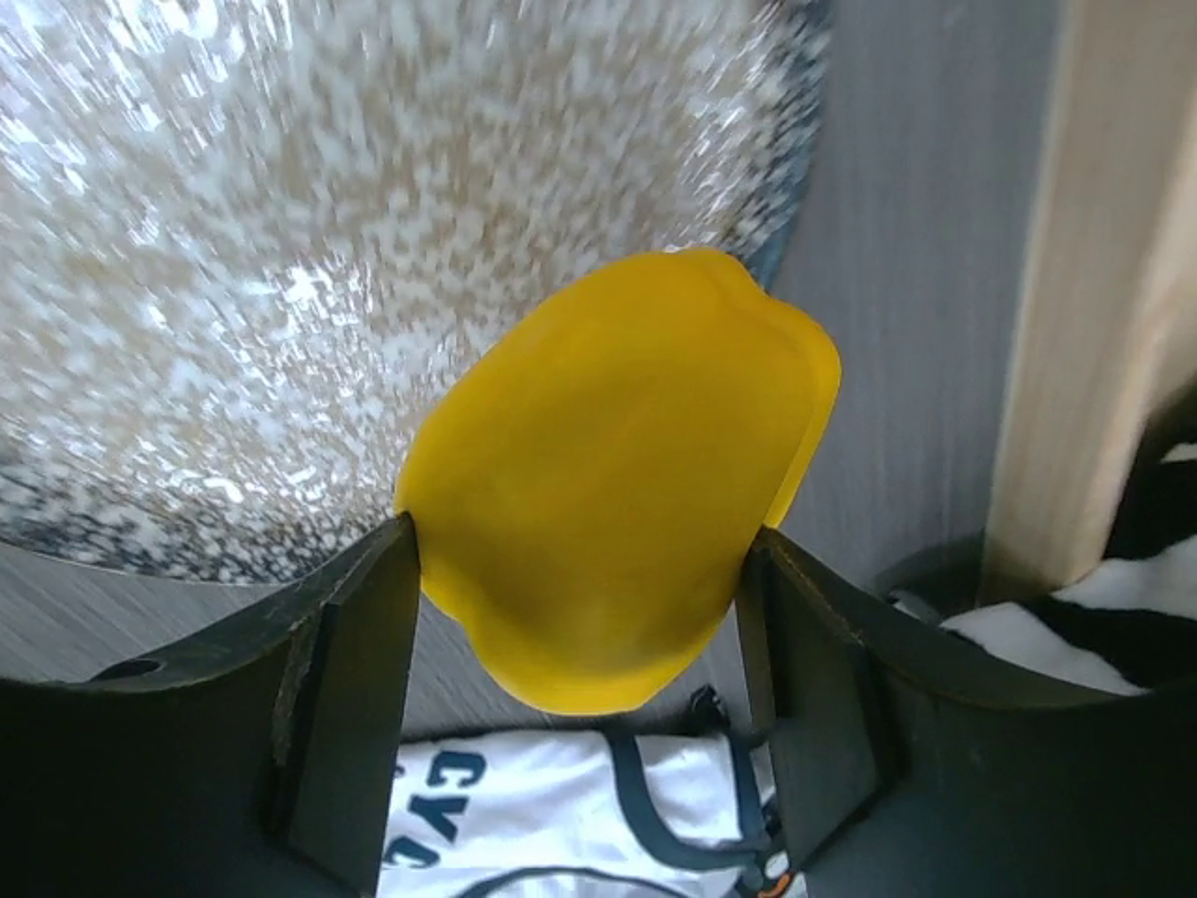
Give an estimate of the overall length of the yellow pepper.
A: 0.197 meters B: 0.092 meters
B: 0.092 meters
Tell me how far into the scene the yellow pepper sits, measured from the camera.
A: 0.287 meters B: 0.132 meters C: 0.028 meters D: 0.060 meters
B: 0.132 meters
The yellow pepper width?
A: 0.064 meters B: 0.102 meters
A: 0.064 meters
